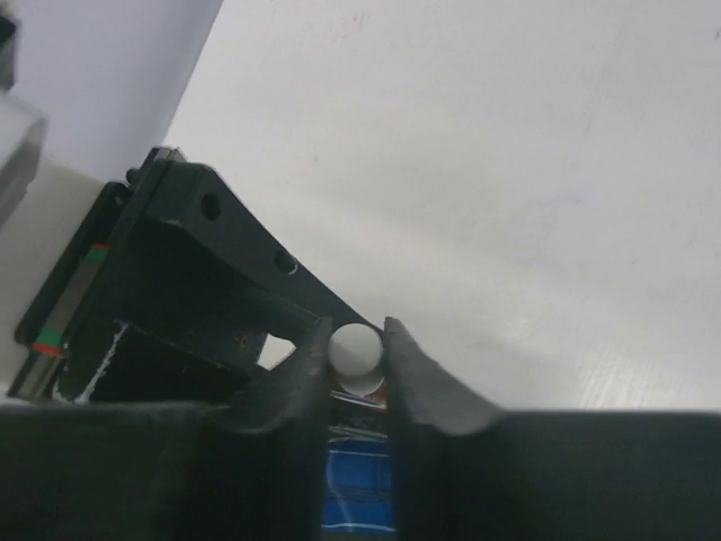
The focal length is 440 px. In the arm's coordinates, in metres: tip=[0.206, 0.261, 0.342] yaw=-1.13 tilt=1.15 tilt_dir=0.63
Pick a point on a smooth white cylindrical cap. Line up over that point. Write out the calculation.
Smooth white cylindrical cap: at (354, 346)
Spot straight below the gripper: (492, 361)
Gap right in the picture ≈ 0.010 m, ignoring height (the point only appears left of the landing spot because of the viewpoint)
Gap up in the picture ≈ -0.008 m, ignoring height (the point only appears above the landing spot because of the viewpoint)
Picture right, in the arm's axes = (cos(yaw), sin(yaw)) = (cos(-1.13), sin(-1.13)) = (0.427, -0.904)
Picture up, in the arm's axes = (-sin(yaw), cos(yaw)) = (0.904, 0.427)
Move = gap right · picture right + gap up · picture up = 0.010 · (0.427, -0.904) + (-0.008) · (0.904, 0.427) = (-0.003, -0.012) m
Target = tip + move = (0.206, 0.261) + (-0.003, -0.012) = (0.203, 0.249) m
Distance to move = √((-0.003)² + (-0.012)²) = 0.012 m
Already lined up (within 0.02 m)? 0.012 < 0.02, so yes
